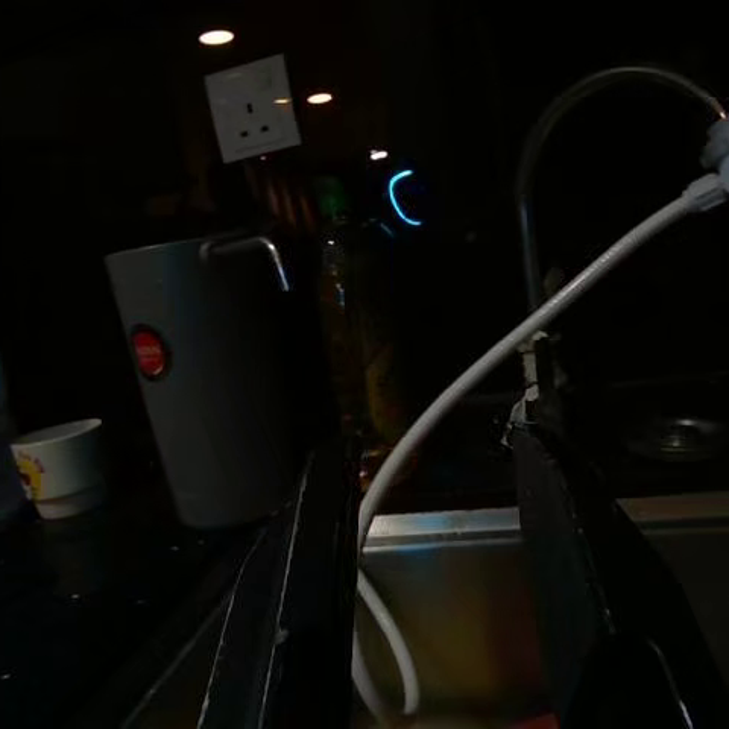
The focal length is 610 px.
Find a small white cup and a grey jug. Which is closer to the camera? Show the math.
Small white cup: at (58, 463), depth ≈ 60.0 cm
Grey jug: at (210, 395), depth ≈ 50.2 cm
Depths: 50.2 < 60.0
Closer: grey jug
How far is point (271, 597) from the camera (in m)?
0.070
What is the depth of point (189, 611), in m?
0.439
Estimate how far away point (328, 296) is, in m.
0.526
